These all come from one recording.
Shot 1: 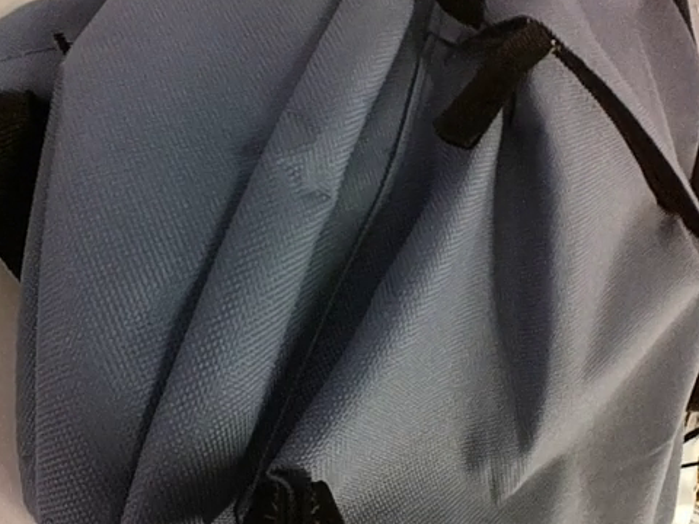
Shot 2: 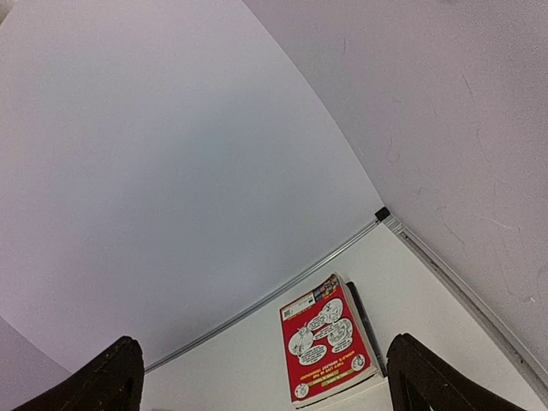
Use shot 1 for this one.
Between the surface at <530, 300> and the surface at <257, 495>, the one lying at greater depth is the surface at <530, 300>.
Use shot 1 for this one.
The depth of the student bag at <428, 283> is 104 millimeters.
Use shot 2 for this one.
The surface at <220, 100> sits 521 millimeters from the camera.
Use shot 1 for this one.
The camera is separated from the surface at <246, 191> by 93 millimeters.
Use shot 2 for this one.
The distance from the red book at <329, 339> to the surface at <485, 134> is 345 millimeters.
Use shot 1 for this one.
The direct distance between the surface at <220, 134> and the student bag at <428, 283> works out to 53 millimeters.
